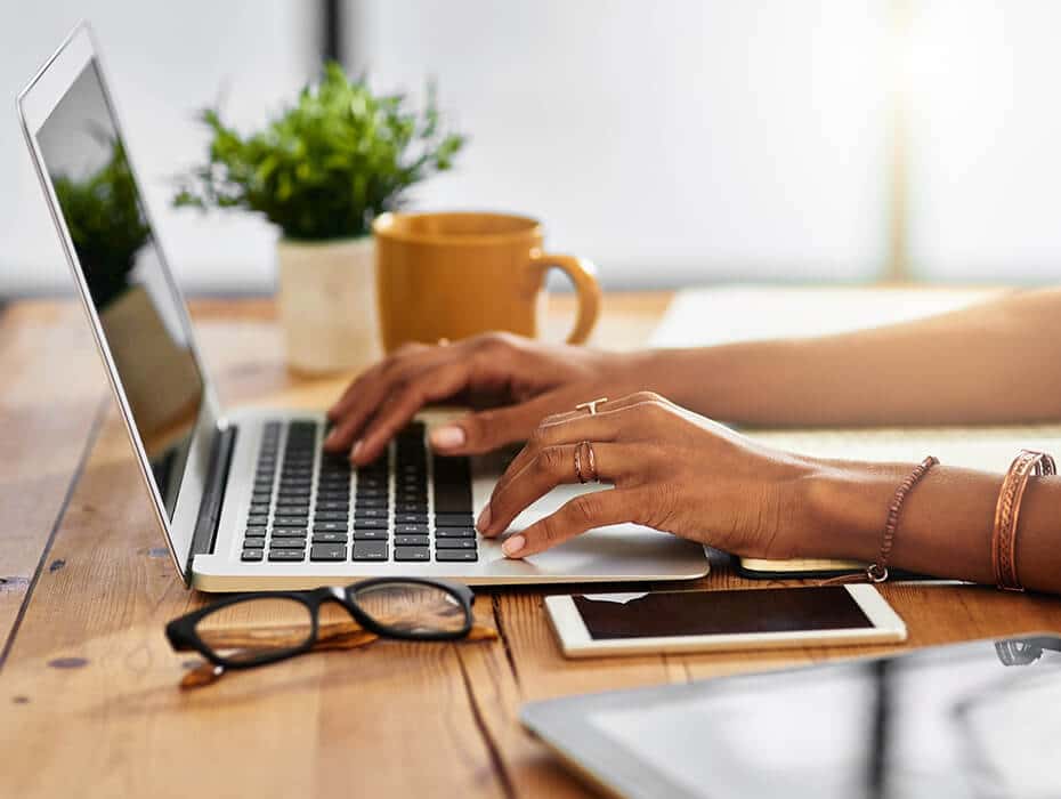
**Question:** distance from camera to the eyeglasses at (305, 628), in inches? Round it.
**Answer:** roughly 32 in

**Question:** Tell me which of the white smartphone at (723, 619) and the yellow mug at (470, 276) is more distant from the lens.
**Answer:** the yellow mug

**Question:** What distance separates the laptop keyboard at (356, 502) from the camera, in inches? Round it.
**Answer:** roughly 37 in

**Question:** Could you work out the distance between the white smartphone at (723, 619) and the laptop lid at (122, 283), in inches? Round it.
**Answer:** roughly 13 in

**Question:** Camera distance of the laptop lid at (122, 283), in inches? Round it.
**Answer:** roughly 38 in

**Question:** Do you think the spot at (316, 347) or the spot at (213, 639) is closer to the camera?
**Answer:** the spot at (213, 639)

